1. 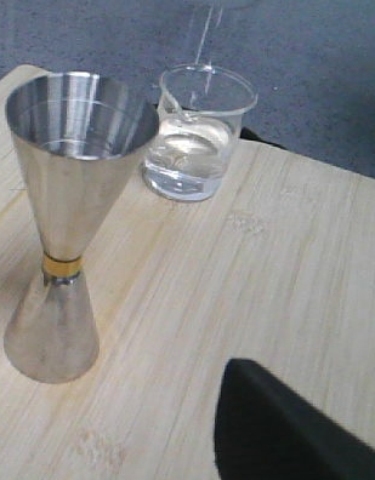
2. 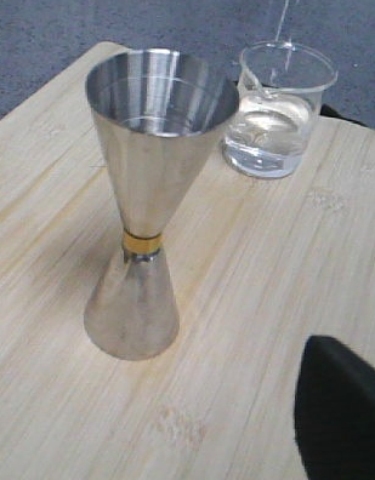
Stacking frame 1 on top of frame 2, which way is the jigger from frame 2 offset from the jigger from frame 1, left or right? right
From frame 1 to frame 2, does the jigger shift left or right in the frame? right
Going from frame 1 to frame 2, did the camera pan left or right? left
